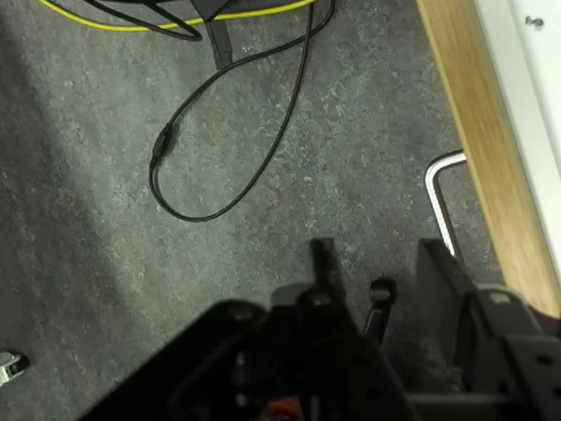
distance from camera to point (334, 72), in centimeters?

106.7 cm.

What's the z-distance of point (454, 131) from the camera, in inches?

40.3 in.

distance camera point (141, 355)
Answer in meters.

1.435 m.

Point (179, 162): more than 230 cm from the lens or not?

No.

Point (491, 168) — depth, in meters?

0.219 m.

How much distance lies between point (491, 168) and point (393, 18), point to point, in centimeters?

86.3 cm.

